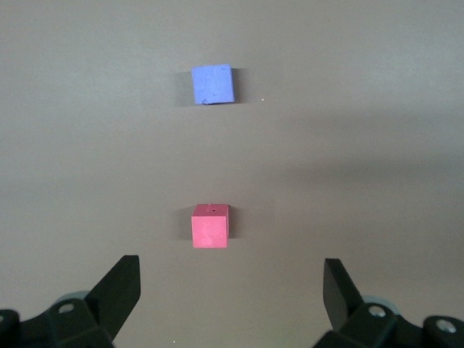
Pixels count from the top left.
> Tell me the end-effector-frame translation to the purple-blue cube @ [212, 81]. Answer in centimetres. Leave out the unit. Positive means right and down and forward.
-5.3, -15.4, 34.9
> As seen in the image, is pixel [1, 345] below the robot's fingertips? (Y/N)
Y
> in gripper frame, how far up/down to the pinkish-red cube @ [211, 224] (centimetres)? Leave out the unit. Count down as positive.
8.8
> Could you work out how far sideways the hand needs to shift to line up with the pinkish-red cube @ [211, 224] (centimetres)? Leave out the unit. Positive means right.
-6.1
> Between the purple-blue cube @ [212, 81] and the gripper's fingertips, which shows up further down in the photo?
the gripper's fingertips
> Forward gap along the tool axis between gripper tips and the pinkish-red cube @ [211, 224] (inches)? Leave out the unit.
14.7
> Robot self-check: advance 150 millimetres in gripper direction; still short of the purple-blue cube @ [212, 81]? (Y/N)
Y
